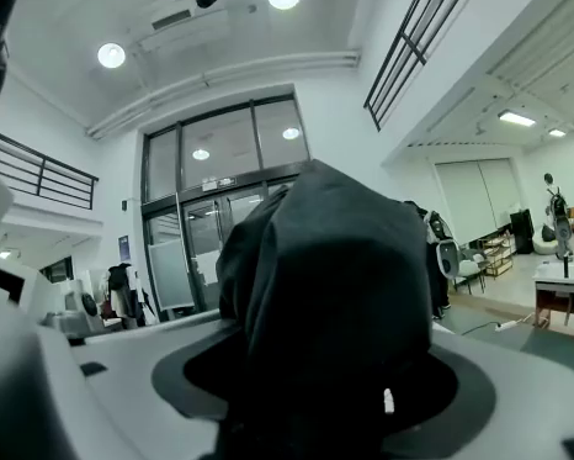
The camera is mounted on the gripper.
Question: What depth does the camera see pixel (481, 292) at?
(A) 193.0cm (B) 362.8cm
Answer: A

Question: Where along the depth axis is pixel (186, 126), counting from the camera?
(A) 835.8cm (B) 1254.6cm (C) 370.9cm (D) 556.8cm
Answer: C

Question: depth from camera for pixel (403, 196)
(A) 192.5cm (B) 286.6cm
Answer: B

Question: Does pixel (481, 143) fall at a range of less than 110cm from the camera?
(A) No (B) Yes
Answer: A

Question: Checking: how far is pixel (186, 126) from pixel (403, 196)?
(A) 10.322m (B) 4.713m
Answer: B

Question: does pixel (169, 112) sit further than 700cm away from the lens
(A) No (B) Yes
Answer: A

